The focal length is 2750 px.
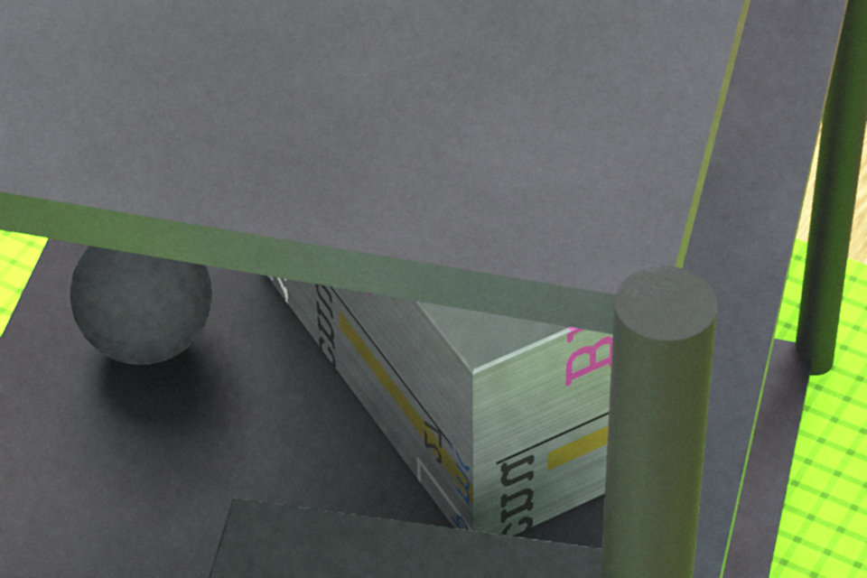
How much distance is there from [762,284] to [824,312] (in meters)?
0.309

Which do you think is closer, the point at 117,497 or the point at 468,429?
the point at 468,429

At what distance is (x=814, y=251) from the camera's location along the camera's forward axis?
1.083m

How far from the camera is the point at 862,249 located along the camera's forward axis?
2.163m

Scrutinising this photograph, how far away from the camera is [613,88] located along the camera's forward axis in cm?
48.2

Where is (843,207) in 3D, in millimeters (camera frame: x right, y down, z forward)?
(159, -32, 1062)

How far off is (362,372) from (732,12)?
0.284m

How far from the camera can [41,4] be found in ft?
1.639

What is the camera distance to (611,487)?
18.66 inches

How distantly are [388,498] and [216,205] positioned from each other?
0.967 ft

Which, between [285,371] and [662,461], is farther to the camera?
[285,371]

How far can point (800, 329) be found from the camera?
111.9 cm

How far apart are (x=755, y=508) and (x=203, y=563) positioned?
1.268 feet

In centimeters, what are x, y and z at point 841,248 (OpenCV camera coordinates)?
(16.0, -1.6, 107.9)

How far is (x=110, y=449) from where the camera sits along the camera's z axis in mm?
761

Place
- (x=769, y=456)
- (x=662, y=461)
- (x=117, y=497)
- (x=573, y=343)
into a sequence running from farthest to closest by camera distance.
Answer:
(x=769, y=456) > (x=117, y=497) > (x=573, y=343) > (x=662, y=461)

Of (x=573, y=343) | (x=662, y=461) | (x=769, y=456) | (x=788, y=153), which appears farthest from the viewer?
(x=769, y=456)

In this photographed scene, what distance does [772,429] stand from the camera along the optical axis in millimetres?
1100

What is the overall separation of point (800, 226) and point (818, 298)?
109.3 centimetres

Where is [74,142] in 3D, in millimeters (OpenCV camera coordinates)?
(-62, -25, 474)

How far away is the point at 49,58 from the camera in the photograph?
19.27 inches

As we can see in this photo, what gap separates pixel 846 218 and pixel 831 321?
5.8 centimetres
